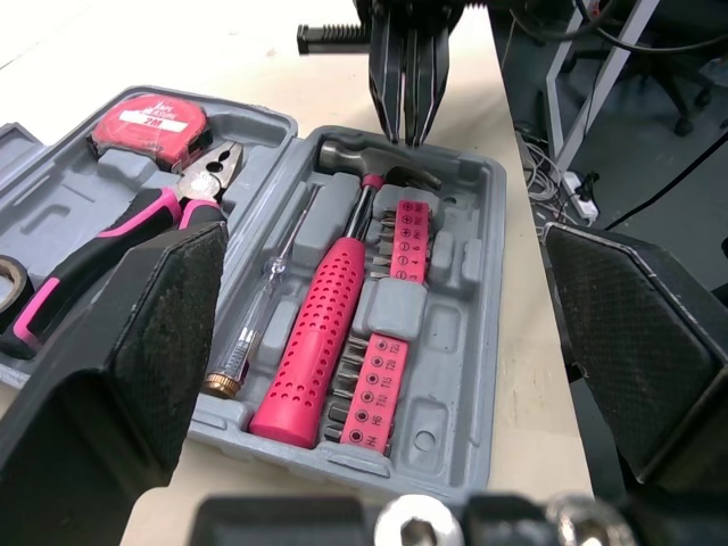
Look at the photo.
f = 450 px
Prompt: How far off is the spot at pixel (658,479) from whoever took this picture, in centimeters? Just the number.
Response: 6.5

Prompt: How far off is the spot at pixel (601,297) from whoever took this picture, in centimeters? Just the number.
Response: 7.7

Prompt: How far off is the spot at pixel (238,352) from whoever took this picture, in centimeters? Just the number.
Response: 17.9

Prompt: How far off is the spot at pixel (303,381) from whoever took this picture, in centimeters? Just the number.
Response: 16.6

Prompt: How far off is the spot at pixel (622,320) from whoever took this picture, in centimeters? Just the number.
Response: 7.1

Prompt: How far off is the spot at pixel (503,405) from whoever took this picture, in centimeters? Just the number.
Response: 19.0

